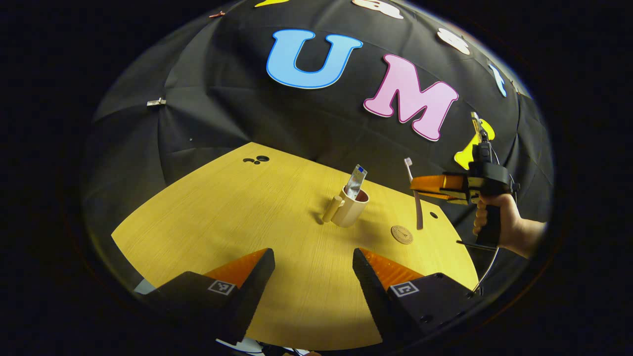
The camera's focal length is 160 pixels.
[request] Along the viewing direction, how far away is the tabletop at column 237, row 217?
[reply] 32.9 cm
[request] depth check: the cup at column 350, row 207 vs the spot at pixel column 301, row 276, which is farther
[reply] the cup at column 350, row 207
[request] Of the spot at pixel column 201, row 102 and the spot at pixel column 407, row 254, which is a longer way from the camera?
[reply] the spot at pixel column 201, row 102
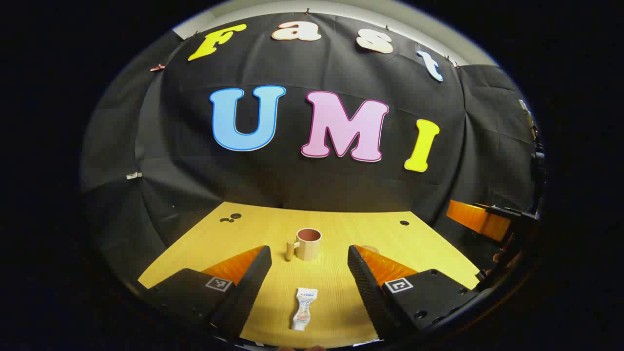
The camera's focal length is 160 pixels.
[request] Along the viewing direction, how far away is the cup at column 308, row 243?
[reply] 41.0 cm
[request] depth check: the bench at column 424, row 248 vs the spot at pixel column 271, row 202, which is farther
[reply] the spot at pixel column 271, row 202
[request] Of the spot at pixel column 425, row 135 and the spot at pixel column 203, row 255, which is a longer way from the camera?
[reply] the spot at pixel column 425, row 135
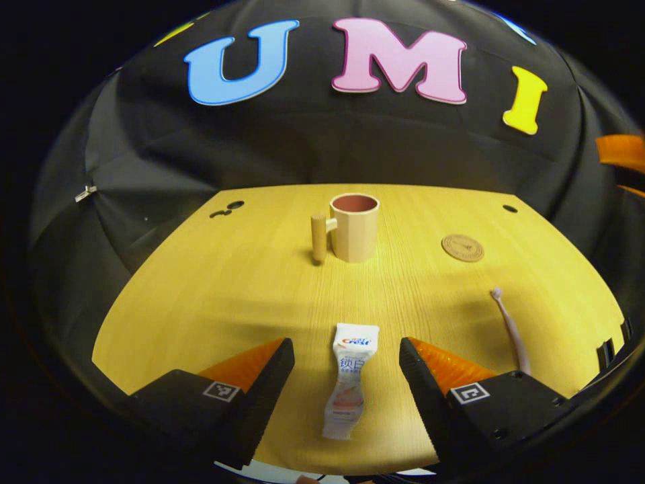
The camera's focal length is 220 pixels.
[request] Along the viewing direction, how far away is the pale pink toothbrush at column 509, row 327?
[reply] 19.3 cm
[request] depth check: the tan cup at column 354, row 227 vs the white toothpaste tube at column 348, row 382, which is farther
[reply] the tan cup
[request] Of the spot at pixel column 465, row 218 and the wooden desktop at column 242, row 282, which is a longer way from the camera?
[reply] the spot at pixel column 465, row 218
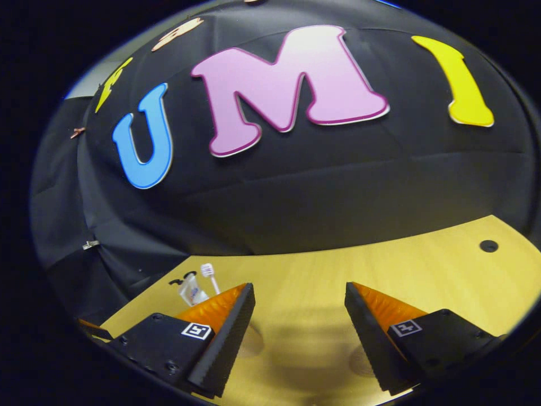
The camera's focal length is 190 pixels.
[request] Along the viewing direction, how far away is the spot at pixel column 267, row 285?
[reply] 36.7 cm
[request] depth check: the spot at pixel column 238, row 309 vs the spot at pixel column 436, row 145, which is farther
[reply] the spot at pixel column 436, row 145
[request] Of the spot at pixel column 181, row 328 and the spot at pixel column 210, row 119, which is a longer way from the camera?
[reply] the spot at pixel column 210, row 119
